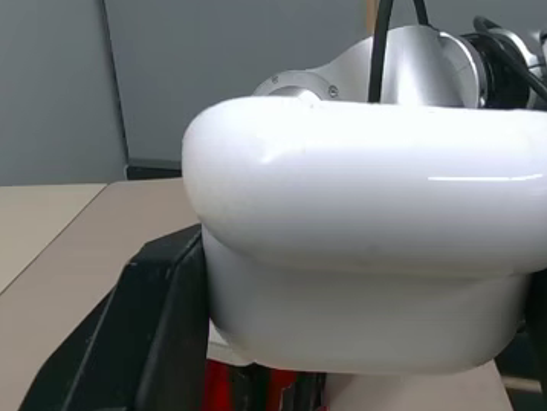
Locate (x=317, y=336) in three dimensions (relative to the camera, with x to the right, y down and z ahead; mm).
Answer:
(7, 20, 90)

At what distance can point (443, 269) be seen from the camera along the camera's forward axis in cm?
7.5

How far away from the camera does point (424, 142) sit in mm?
71

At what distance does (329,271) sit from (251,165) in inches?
0.82

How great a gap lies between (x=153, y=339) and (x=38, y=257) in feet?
1.712

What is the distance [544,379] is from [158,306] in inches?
2.10

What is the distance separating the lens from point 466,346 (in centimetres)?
8.8

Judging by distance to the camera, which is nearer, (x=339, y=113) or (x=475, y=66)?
(x=339, y=113)

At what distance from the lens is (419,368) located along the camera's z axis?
91 mm

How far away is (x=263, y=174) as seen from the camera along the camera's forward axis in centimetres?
7.1

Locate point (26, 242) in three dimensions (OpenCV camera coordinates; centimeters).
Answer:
(-23.1, 3.5, 57.5)

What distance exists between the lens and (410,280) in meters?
0.083

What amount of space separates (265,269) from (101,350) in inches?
1.01

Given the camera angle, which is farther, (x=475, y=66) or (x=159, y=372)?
(x=475, y=66)

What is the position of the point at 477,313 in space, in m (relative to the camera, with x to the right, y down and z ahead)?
(0.029, 0.016, 0.085)

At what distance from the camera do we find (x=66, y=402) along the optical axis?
0.063 metres

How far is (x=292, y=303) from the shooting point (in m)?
0.087

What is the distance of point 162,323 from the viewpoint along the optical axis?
7.1 centimetres

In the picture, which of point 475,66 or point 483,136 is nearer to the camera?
point 483,136
